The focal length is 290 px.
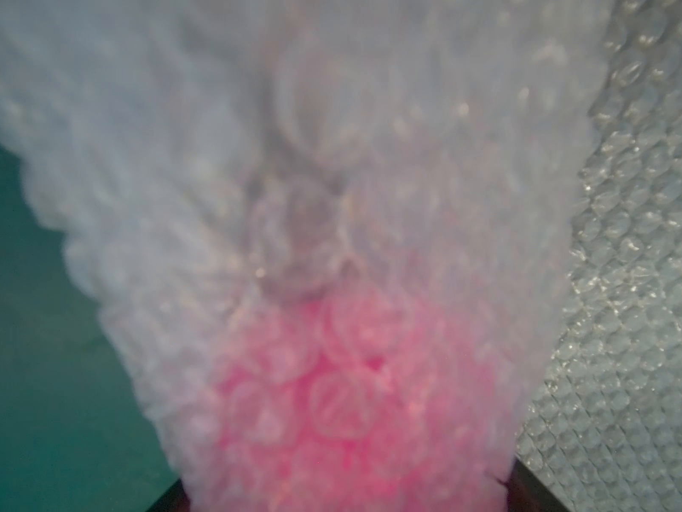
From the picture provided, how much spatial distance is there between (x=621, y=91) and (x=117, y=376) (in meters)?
0.24

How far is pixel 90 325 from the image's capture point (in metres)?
0.15

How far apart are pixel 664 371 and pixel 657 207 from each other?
6.8cm

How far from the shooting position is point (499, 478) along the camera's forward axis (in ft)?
0.25

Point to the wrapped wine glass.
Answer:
(350, 420)

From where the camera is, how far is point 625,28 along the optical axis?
0.08m

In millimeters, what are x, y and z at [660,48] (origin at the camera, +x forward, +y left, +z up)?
(81, -96, 58)

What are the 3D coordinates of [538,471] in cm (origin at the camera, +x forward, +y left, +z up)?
(13.4, -9.8, -10.0)

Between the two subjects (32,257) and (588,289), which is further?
(32,257)

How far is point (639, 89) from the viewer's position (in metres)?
0.08

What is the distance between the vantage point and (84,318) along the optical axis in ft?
0.48

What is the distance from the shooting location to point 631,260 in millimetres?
98

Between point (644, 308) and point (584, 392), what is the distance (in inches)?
1.65

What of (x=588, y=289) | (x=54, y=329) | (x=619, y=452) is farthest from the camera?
(x=54, y=329)

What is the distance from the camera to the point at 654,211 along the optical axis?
0.09 metres

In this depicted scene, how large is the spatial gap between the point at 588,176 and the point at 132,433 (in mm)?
244

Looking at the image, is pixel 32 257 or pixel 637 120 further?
pixel 32 257

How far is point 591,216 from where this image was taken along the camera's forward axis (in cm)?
9.6
